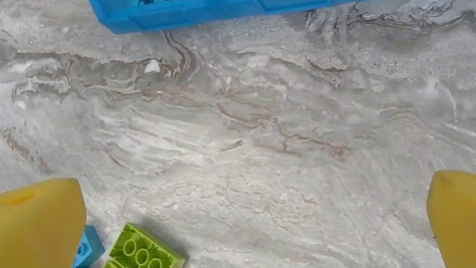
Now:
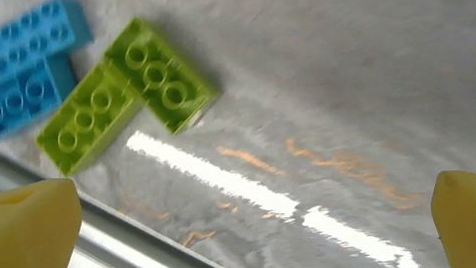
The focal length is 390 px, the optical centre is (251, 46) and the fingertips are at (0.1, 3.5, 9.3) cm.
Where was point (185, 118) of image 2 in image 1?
out of view
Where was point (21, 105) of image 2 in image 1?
out of view
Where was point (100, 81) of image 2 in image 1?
out of view
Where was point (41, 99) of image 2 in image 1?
out of view
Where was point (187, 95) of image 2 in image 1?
[162, 265]
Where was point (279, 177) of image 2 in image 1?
out of view
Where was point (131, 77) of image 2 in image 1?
[127, 264]
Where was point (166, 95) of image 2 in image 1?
out of view
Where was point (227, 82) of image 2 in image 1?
[189, 250]
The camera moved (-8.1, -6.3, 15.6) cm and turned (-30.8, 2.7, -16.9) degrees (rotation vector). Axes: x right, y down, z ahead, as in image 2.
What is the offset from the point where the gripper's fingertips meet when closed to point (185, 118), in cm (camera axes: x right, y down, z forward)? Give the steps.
Same point in image 1: out of view, so can't triangulate
Depth ≈ 21.8 cm
Right of the camera = (x − centre x) × depth ÷ focal length = (185 − 251) × 21.8 ÷ 390 = -3.7 cm
Down from the camera = (y − centre y) × depth ÷ focal length = (118 − 46) × 21.8 ÷ 390 = 4.0 cm
From the fingertips = (right, down, depth) − fingertips = (-3.7, 4.0, 21.8) − (0.1, 3.5, 9.3) = (-3.8, 0.5, 12.5) cm
Between the fingers? no
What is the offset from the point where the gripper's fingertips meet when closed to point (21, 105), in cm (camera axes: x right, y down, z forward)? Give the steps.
Same point in image 1: out of view, so can't triangulate
Depth ≈ 24.3 cm
Right of the camera ≈ -14.5 cm
Down from the camera ≈ 3.7 cm
From the fingertips = (right, down, depth) − fingertips = (-14.5, 3.7, 24.3) − (0.1, 3.5, 9.3) = (-14.6, 0.2, 15.0) cm
Between the fingers? no
